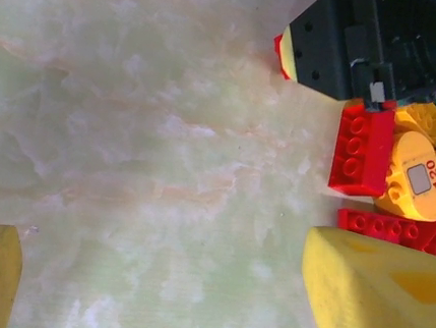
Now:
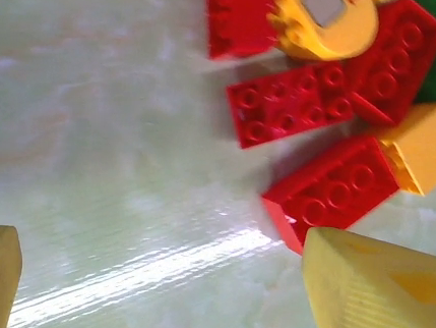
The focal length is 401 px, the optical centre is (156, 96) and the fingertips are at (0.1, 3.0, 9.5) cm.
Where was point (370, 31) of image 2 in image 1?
out of view
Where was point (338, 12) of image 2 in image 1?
[426, 189]
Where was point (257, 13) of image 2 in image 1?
[381, 168]
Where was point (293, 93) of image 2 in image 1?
[386, 232]
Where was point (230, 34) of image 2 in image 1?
[355, 174]
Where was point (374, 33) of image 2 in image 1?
out of view
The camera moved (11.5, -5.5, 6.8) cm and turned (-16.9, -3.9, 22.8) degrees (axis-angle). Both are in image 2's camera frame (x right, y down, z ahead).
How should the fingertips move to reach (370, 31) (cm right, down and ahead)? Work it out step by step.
In image 1: out of view, so can't triangulate
Depth by eye: about 19.6 cm
Right of the camera = (x - centre x) * depth / focal length = (370 - 156) * 19.6 / 401 = 10.5 cm
Down from the camera = (y - centre y) * depth / focal length = (31 - 96) * 19.6 / 401 = -3.2 cm
From the fingertips = (right, down, depth) - fingertips = (10.5, -3.2, 19.6) - (0.1, 3.0, 9.5) = (10.4, -6.2, 10.1) cm
Between the fingers? no
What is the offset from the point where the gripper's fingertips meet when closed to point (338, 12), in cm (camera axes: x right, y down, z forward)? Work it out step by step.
In image 1: (426, 189)
Lens distortion: small
With the camera's turn undone = (426, 189) rotated by (16.9, 3.9, -22.8) degrees = (464, -51)
Disparity in x = 464 - 338 = 126 px
Pixels from centre = 464 - 156 = 308 px
Depth = (focal length * move right - pixels from centre * move ahead) / disparity = (401 * 11.5 - 308 * 6.8) / 126 = (4611.5 - 2094.4) / 126 = 2517.1 / 126 = 20.0 cm
Right of the camera = (x - centre x) * depth / focal length = (338 - 156) * 20.0 / 401 = 9.1 cm
Down from the camera = (y - centre y) * depth / focal length = (12 - 96) * 20.0 / 401 = -4.2 cm
From the fingertips = (right, down, depth) - fingertips = (9.1, -4.2, 20.0) - (0.1, 3.0, 9.5) = (9.0, -7.2, 10.5) cm
Between the fingers? no
